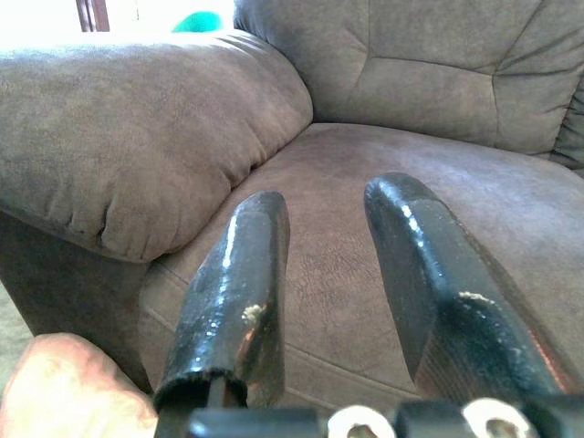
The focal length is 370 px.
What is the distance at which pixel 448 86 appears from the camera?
64.1 cm

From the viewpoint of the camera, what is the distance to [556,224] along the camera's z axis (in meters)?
0.382

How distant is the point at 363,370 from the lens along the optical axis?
29.3 cm

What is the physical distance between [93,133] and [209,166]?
0.106 meters

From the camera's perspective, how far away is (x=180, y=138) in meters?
0.334

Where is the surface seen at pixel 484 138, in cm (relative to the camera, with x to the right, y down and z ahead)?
(34.6, -12.8, 65.0)

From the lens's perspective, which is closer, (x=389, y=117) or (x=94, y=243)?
(x=94, y=243)

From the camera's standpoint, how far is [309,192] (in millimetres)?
404

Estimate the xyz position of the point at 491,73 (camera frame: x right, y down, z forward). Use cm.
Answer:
(35.2, -23.8, 63.7)

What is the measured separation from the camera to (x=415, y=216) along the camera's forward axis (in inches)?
2.80

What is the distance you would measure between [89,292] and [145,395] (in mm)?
131

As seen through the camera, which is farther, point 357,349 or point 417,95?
point 417,95

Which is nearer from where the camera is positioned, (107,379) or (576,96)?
(107,379)

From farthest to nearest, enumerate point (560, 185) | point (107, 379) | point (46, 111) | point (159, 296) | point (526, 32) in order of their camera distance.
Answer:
point (526, 32), point (560, 185), point (107, 379), point (159, 296), point (46, 111)

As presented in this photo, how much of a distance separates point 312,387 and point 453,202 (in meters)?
0.244

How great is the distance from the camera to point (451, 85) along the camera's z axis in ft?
2.104

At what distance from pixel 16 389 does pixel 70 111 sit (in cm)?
28.6

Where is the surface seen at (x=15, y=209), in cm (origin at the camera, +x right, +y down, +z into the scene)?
(-20.9, 0.0, 27.7)

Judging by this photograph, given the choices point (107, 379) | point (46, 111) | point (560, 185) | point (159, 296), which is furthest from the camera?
point (560, 185)

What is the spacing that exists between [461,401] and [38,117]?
31.7 cm

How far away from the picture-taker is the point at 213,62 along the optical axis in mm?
472

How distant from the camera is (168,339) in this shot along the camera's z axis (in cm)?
32.9

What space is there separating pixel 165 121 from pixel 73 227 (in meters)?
0.119
